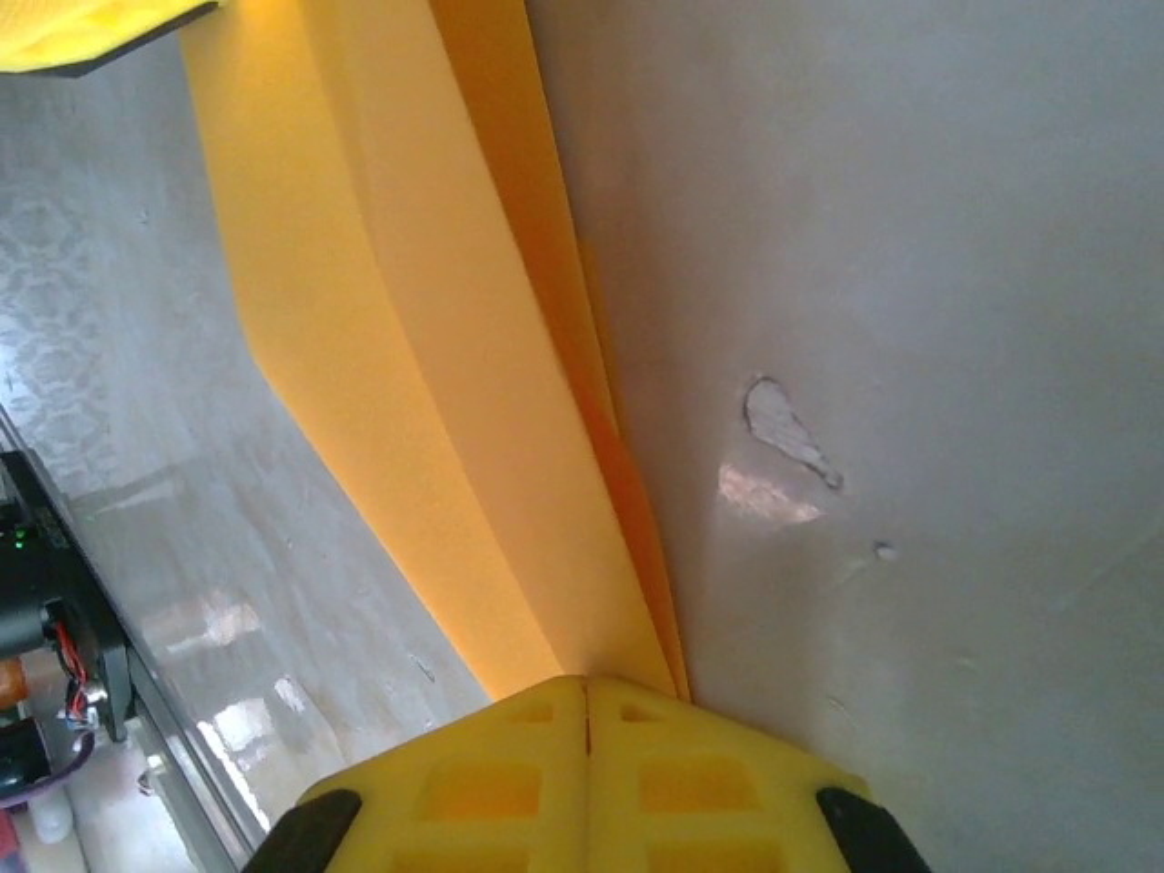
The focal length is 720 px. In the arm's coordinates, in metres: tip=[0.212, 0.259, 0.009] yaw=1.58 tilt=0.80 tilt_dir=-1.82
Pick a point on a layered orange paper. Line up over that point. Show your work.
Layered orange paper: at (413, 295)
Going straight down, the gripper lands at: (598, 707)
Gap right in the picture ≈ -0.036 m
Gap up in the picture ≈ 0.052 m
Picture right, in the arm's axes = (cos(yaw), sin(yaw)) = (cos(1.58), sin(1.58)) = (-0.009, 1.000)
Picture up, in the arm's axes = (-sin(yaw), cos(yaw)) = (-1.000, -0.009)
Move = gap right * picture right + gap up * picture up = -0.036 * (-0.009, 1.000) + 0.052 * (-1.000, -0.009) = (-0.052, -0.036) m
Goal = tip + move = (0.212, 0.259) + (-0.052, -0.036) = (0.160, 0.223) m
Distance to move = sqrt((-0.052)^2 + (-0.036)^2) = 0.063 m
Lined up already (within 0.02 m)? 0.063 >= 0.02, so no
